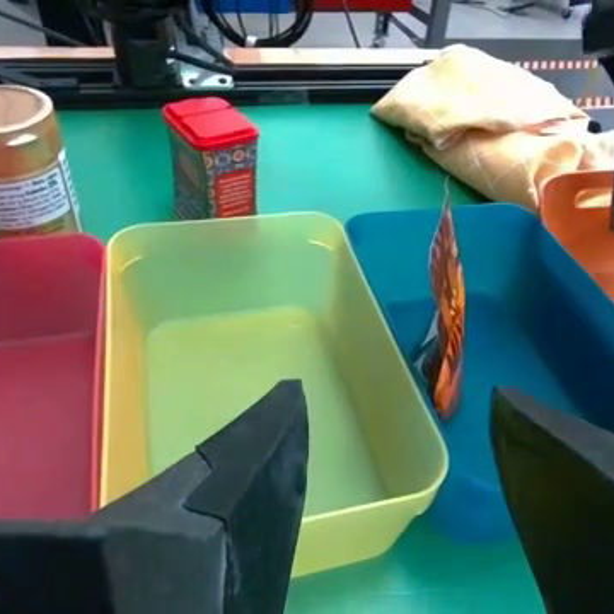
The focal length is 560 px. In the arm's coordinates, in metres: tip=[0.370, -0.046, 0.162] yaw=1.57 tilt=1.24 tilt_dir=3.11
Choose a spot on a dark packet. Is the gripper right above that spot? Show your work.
Dark packet: pixel (446, 324)
Going straight down, the gripper lands: below the picture
Offset right in the picture ≈ 0.035 m
Offset up in the picture ≈ 0.097 m
Picture right, in the arm's axes = (cos(yaw), sin(yaw)) = (cos(1.57), sin(1.57)) = (0.001, 1.000)
Picture up, in the arm's axes = (-sin(yaw), cos(yaw)) = (-1.000, 0.001)
Move = offset right * picture right + offset up * picture up = 0.035 * (0.001, 1.000) + 0.097 * (-1.000, 0.001) = (-0.097, 0.035) m
Target = tip + move = (0.370, -0.046) + (-0.097, 0.035) = (0.273, -0.011) m
Distance to move = sqrt((-0.097)^2 + 0.035^2) = 0.103 m
Lined up (within 0.02 m)? 0.103 >= 0.02, so no
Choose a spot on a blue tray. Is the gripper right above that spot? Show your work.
Blue tray: pixel (599, 365)
Going straight down, the gripper lands: below the picture
Offset right in the picture ≈ 0.139 m
Offset up in the picture ≈ 0.144 m
Picture right, in the arm's axes = (cos(yaw), sin(yaw)) = (cos(1.57), sin(1.57)) = (0.001, 1.000)
Picture up, in the arm's axes = (-sin(yaw), cos(yaw)) = (-1.000, 0.001)
Move = offset right * picture right + offset up * picture up = 0.139 * (0.001, 1.000) + 0.144 * (-1.000, 0.001) = (-0.144, 0.139) m
Target = tip + move = (0.370, -0.046) + (-0.144, 0.139) = (0.226, 0.093) m
Distance to move = sqrt((-0.144)^2 + 0.139^2) = 0.200 m
Lined up (within 0.02 m)? 0.200 >= 0.02, so no
